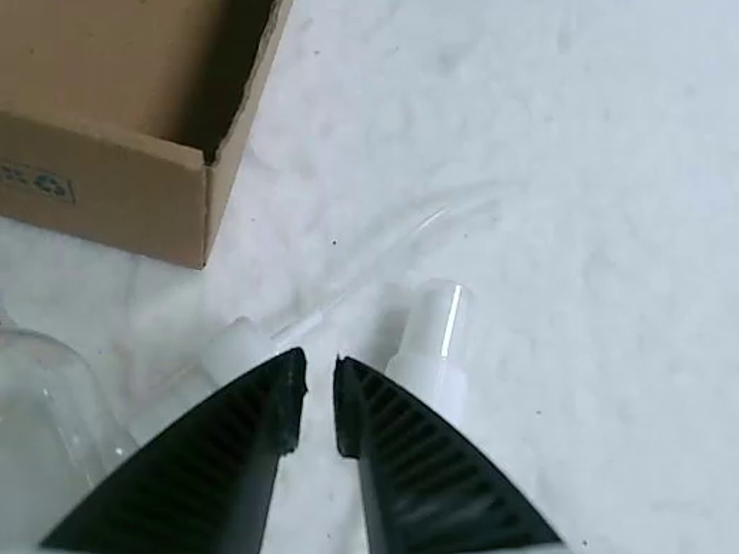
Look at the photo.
am i right that the spot at x=725, y=394 is further from camera than the table at pixel x=596, y=163
No.
Distance of the spot at x=49, y=359 from the lens? No need to be exact.
About 0.17m.
Taking 0.13m as the threshold, is the spot at x=622, y=414 beyond it from the camera?
Yes.
Check if the spot at x=508, y=163 is closer to camera than the spot at x=363, y=393.
No.
What depth would a depth sensor at the camera report for the spot at x=472, y=237? No need to be exact.
About 0.22m.
